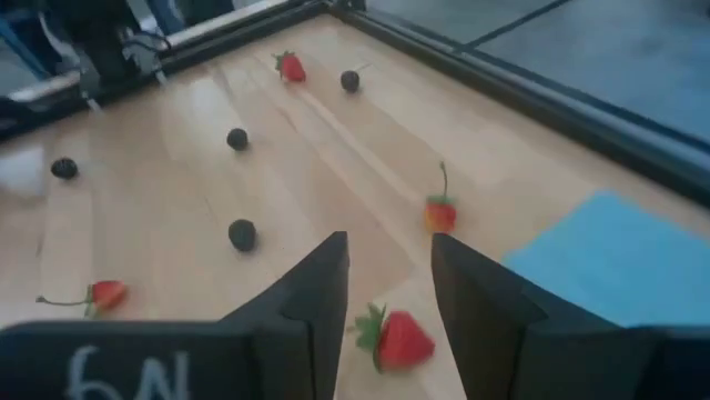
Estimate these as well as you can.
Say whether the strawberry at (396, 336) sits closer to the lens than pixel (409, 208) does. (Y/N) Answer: Y
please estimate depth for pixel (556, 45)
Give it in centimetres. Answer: About 193.2cm from the camera.
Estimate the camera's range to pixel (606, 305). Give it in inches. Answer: Its depth is about 8.5in.
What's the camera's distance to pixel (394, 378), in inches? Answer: The depth is 8.5in.
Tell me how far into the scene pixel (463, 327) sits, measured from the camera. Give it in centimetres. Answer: Close to 8.2cm.
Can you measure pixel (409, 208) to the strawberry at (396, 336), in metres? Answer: Around 0.123m.
